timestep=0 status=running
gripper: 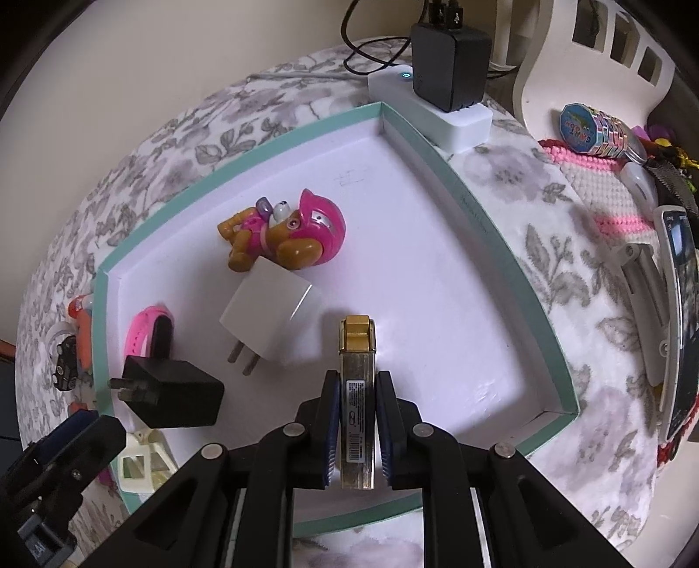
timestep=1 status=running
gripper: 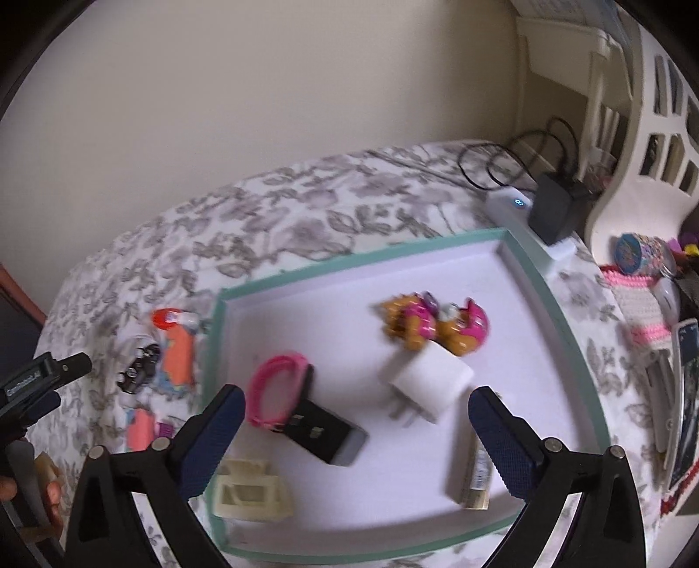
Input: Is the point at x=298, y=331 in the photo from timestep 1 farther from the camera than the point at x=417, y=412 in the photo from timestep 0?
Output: yes
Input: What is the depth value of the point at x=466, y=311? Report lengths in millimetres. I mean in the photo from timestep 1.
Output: 179 millimetres
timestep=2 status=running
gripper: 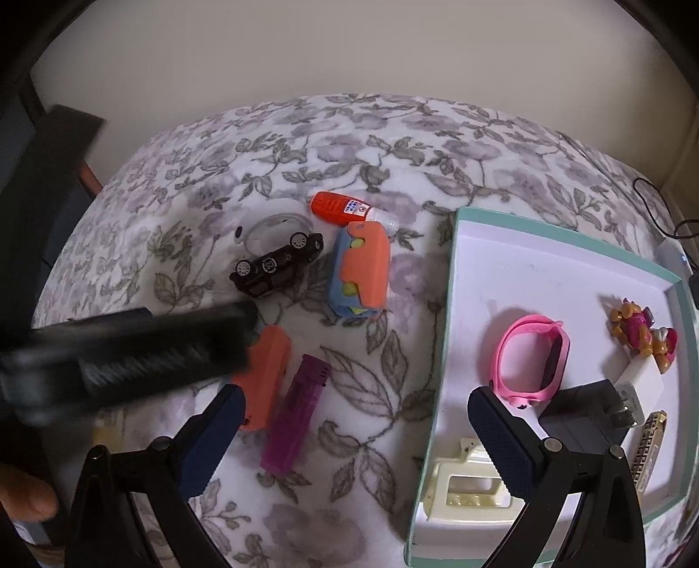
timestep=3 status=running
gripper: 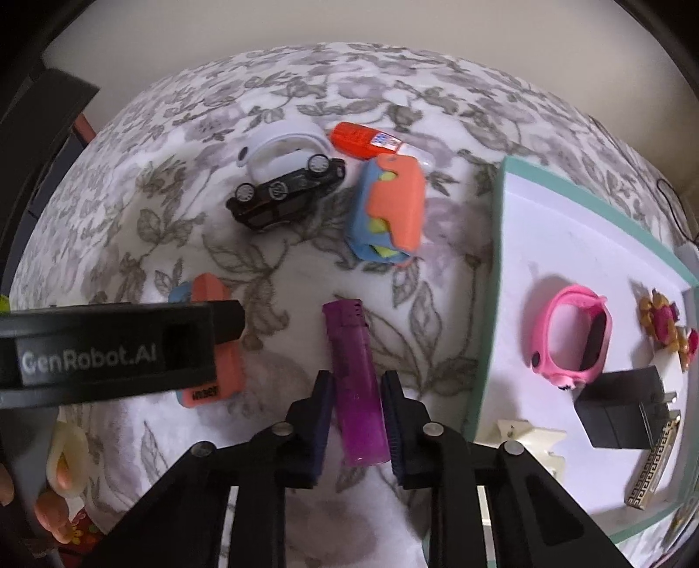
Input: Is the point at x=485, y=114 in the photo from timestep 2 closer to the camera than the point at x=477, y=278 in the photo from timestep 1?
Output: no
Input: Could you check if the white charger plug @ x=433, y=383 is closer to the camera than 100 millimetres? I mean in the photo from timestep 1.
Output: no
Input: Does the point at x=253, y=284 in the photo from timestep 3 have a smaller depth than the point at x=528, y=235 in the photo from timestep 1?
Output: yes
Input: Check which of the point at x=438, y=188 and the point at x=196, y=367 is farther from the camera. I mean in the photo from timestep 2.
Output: the point at x=438, y=188
